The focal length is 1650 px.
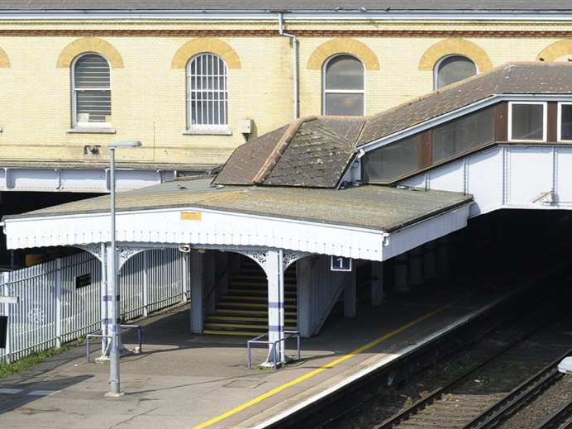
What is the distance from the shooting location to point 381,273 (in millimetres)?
39073

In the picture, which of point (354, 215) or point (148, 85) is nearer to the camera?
point (354, 215)

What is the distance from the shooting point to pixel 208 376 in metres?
30.3

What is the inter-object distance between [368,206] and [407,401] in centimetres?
458

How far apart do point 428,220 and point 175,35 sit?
13330mm

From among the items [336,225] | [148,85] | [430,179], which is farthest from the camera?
[148,85]

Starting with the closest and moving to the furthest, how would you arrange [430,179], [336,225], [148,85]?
[336,225], [430,179], [148,85]

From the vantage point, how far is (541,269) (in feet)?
154

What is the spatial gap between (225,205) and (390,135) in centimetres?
686

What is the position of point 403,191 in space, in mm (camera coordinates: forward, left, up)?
(36619, -2591, 511)

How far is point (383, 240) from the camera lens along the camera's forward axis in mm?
29849

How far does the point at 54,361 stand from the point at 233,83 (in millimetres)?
14289

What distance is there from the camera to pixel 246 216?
101 ft

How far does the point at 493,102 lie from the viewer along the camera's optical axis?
36.1 meters

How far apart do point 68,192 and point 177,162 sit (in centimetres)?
402

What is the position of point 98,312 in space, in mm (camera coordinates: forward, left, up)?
(34539, 3943, -2056)

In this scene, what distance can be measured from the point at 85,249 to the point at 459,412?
8099 millimetres

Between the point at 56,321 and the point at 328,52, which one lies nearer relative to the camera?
the point at 56,321

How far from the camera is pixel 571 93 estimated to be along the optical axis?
35685mm

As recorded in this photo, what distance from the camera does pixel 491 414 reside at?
29441 mm

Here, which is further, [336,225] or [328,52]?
[328,52]

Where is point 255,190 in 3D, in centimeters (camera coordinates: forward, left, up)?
(3556, 67, 52)

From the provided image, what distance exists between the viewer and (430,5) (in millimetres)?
42886
